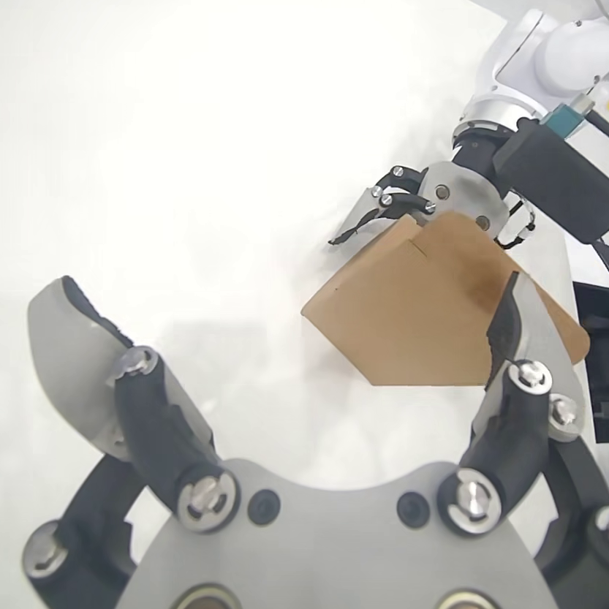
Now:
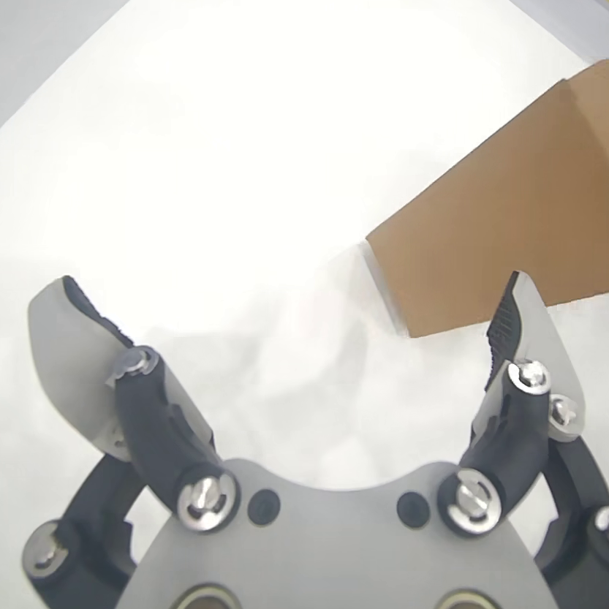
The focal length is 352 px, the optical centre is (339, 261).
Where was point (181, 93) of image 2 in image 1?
out of view
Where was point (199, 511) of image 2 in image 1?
on the gripper
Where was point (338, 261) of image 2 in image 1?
[226, 350]
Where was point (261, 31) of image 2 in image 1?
[82, 101]
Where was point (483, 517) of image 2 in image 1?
on the gripper
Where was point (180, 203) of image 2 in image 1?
[27, 350]
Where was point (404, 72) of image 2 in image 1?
[269, 93]
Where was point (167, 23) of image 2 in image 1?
out of view
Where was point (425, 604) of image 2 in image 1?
on the gripper
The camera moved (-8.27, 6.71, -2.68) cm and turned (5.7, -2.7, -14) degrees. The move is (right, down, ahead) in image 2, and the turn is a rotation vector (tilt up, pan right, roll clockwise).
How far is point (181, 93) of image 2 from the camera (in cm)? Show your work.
Match in image 1: out of view, so can't triangulate
Estimated depth ≈ 25.9 cm
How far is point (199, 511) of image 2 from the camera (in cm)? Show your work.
Match in image 1: it moves with the camera, so can't triangulate
Estimated depth ≈ 5.5 cm
